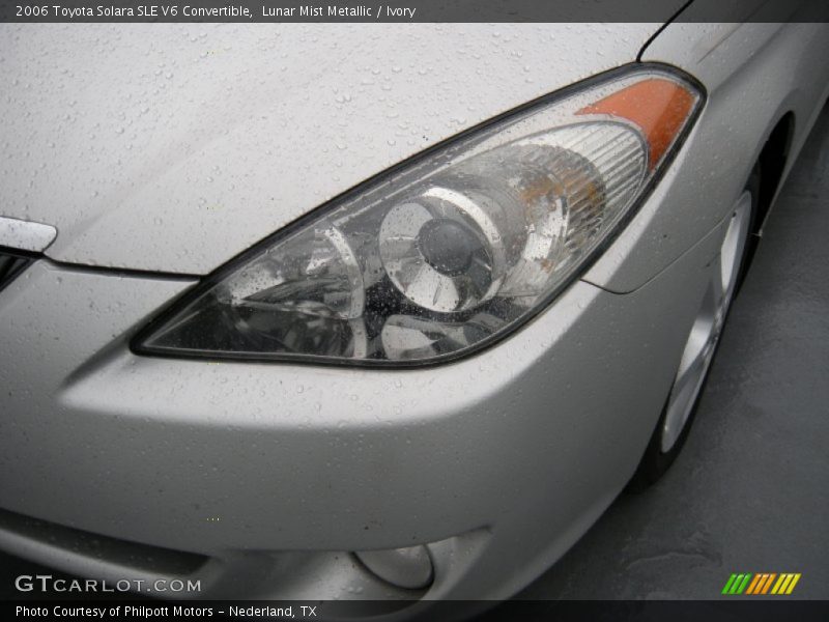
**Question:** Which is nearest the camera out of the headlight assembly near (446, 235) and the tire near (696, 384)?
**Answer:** headlight assembly

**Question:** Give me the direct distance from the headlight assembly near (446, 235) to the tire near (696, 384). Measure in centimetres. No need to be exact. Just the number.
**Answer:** 68

